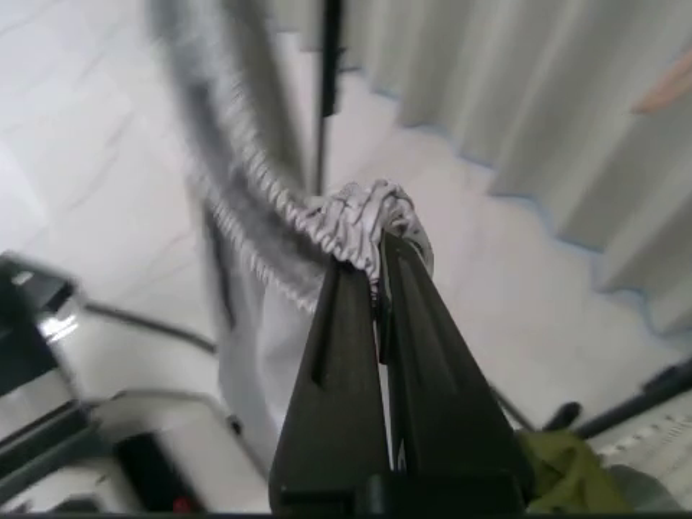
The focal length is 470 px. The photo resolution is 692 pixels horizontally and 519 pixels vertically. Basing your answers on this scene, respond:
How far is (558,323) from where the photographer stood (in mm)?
1212

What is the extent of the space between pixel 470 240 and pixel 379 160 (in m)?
0.39

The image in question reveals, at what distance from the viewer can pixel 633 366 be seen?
45.60 inches

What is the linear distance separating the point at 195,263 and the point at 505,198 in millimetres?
939

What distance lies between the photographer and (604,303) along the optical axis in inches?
49.68

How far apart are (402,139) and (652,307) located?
34.57 inches

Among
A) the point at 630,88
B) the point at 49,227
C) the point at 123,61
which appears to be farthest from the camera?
the point at 123,61

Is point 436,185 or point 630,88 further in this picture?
point 436,185

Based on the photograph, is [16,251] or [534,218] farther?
[534,218]

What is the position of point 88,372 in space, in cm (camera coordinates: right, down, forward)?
(-58.1, 25.6, 102.7)

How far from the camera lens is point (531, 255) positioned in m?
1.33

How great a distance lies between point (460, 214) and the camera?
1398 millimetres

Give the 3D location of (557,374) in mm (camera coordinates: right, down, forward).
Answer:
(507, 275, 1128)

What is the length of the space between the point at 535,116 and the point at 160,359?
1112mm

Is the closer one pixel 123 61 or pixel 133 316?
pixel 133 316

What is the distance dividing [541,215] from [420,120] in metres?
0.51

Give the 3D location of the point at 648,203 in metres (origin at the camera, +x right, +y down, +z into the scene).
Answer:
(0.727, -0.134, 1.132)

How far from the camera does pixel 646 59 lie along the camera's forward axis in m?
0.99

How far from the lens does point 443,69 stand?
56.32 inches

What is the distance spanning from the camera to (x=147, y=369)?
1.05 metres

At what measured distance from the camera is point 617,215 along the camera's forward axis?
3.979ft

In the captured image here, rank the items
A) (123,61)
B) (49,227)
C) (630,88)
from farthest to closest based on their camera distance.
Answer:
(123,61) > (49,227) > (630,88)

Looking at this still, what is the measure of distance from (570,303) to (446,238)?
0.37 meters
